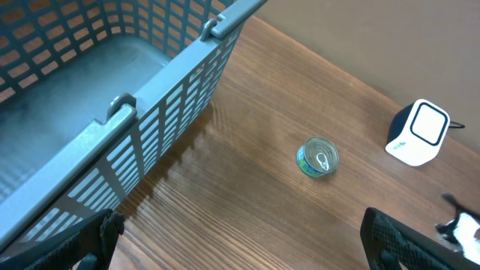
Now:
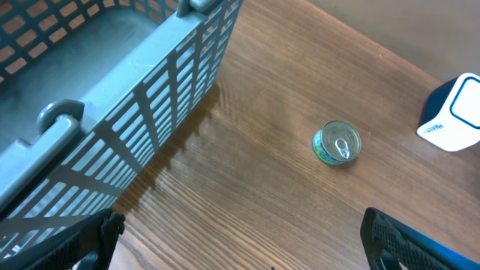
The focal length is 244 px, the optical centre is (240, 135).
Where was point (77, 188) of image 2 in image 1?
[102, 179]
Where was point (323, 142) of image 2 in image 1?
[306, 156]
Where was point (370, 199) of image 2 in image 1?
[348, 208]
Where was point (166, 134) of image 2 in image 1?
[168, 144]
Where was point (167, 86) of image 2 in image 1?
[180, 97]
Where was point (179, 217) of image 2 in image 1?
[175, 224]
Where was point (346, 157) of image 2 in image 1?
[326, 169]
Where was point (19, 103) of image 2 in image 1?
[27, 115]
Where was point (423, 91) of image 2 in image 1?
[388, 114]
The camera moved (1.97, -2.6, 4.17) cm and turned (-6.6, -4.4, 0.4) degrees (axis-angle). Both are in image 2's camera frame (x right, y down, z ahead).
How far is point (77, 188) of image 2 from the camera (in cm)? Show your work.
Same point in image 1: (102, 179)
Lens distortion: small
With the camera's turn undone = (102, 179) rotated by (6.6, 4.4, -0.4) degrees = (128, 150)
Disparity in x = 128 − 77 = 51 px
Pixels from centre = 128 − 240 = -112 px
Depth = (focal length × move right − pixels from centre × move ahead) / disparity = (244 × 1.97 − (-112) × 4.17) / 51 = (480.68 − (-467.04)) / 51 = 947.72 / 51 = 18.6 cm
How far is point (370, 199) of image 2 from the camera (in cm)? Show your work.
Same point in image 1: (348, 208)
Lens distortion: small
With the camera's turn undone = (348, 208) rotated by (6.6, 4.4, -0.4) degrees = (368, 180)
Disparity in y = 180 − 199 = -19 px
Pixels from centre = 180 − 135 = 45 px
Depth = (focal length × move down − pixels from centre × move ahead) / disparity = (244 × (-2.6) − 45 × 4.17) / (-19) = (-634.4 − 187.65) / (-19) = -822.05 / (-19) = 43.3 cm
